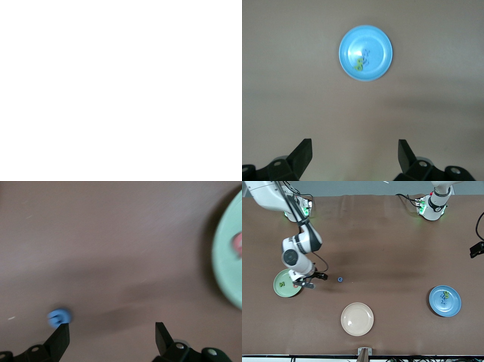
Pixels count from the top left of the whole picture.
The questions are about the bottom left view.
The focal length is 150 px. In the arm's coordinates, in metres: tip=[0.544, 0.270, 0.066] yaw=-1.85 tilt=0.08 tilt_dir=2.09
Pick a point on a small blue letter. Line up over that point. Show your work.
Small blue letter: pixel (58, 317)
Going straight down, the gripper lands at: (117, 302)
Error right in the picture: about -0.094 m
Error up in the picture: about -0.025 m
Picture right, in the arm's axes = (cos(yaw), sin(yaw)) = (cos(-1.85), sin(-1.85)) = (-0.276, -0.961)
Picture up, in the arm's axes = (-sin(yaw), cos(yaw)) = (0.961, -0.276)
Move = error right * picture right + error up * picture up = -0.094 * (-0.276, -0.961) + (-0.025) * (0.961, -0.276) = (0.002, 0.097) m
Goal = tip + move = (0.544, 0.270) + (0.002, 0.097) = (0.546, 0.367) m
Length of the move = sqrt(0.002^2 + 0.097^2) = 0.097 m
Lined up before the move (within 0.02 m)? 0.097 >= 0.02, so no
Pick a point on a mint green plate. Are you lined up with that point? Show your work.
Mint green plate: pixel (227, 267)
Going straight down, the gripper lands at: (117, 302)
Error right in the picture: about 0.159 m
Error up in the picture: about 0.056 m
Picture right, in the arm's axes = (cos(yaw), sin(yaw)) = (cos(-1.85), sin(-1.85)) = (-0.276, -0.961)
Picture up, in the arm's axes = (-sin(yaw), cos(yaw)) = (0.961, -0.276)
Move = error right * picture right + error up * picture up = 0.159 * (-0.276, -0.961) + 0.056 * (0.961, -0.276) = (0.010, -0.168) m
Goal = tip + move = (0.544, 0.270) + (0.010, -0.168) = (0.554, 0.102) m
Length of the move = sqrt(0.010^2 + (-0.168)^2) = 0.168 m
Lined up (within 0.02 m)? 0.168 >= 0.02, so no
